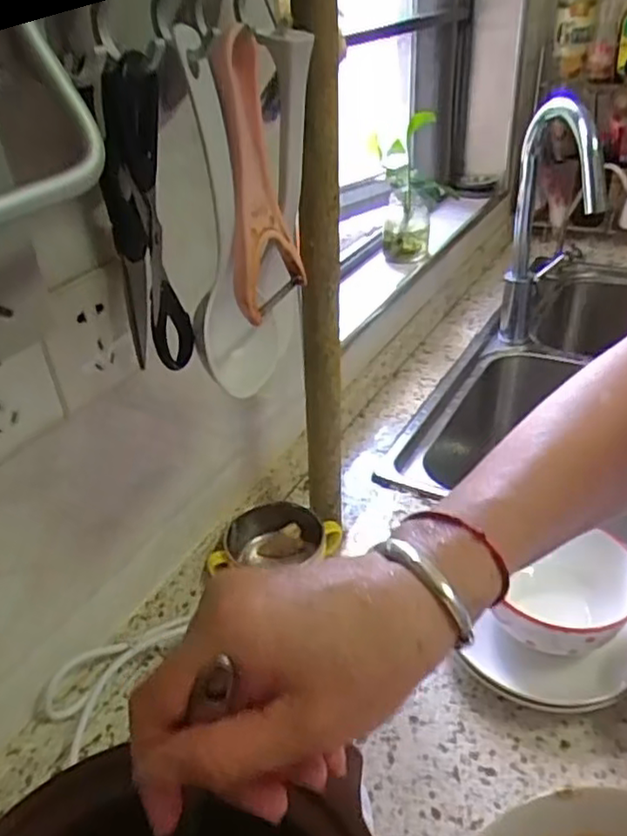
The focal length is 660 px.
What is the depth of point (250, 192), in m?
0.346
